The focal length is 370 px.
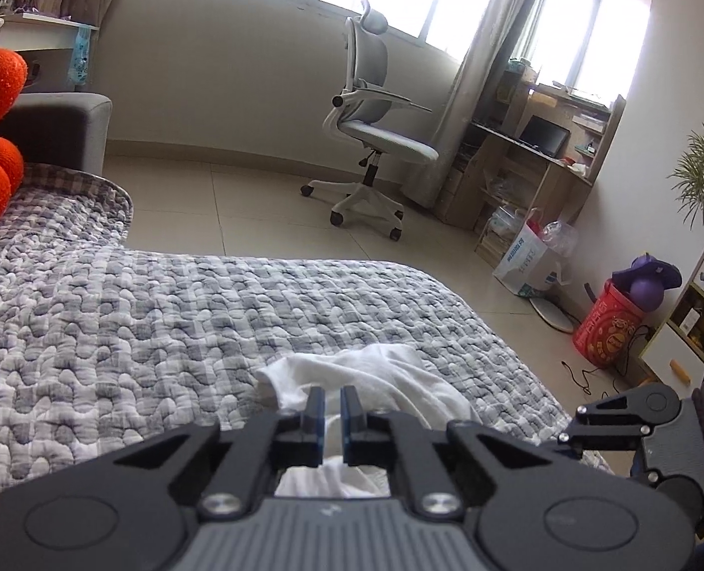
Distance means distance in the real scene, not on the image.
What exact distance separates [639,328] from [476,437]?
1.86m

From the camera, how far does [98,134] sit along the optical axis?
20.22 inches

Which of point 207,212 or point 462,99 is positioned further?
point 462,99

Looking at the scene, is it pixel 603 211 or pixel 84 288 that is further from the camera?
pixel 603 211

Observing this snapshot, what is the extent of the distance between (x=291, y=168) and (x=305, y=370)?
2.06 meters

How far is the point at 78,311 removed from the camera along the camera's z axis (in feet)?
0.82

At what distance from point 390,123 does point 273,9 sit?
39.15 inches

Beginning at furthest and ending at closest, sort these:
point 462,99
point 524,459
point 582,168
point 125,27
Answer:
point 462,99
point 582,168
point 125,27
point 524,459

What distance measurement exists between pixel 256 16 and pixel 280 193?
1.02 metres

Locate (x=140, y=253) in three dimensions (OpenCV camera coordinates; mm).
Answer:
(-247, -41, 389)

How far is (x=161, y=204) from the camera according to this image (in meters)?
1.35

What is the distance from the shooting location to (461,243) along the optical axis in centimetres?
215.3

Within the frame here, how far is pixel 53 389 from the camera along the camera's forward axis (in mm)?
186

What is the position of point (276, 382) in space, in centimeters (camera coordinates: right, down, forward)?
(-5.2, 6.8, 25.1)

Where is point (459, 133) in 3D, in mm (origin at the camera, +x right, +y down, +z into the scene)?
(672, -947, 2123)

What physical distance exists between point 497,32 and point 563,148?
83.1 centimetres

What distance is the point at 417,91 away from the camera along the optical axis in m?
2.13

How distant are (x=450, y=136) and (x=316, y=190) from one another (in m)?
0.93

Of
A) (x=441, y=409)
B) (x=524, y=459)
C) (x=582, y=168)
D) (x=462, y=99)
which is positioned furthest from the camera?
(x=462, y=99)

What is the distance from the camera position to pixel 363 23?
146.4 cm

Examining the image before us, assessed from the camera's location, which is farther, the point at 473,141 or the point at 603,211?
the point at 473,141

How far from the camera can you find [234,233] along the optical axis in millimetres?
1329

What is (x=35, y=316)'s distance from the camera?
225mm
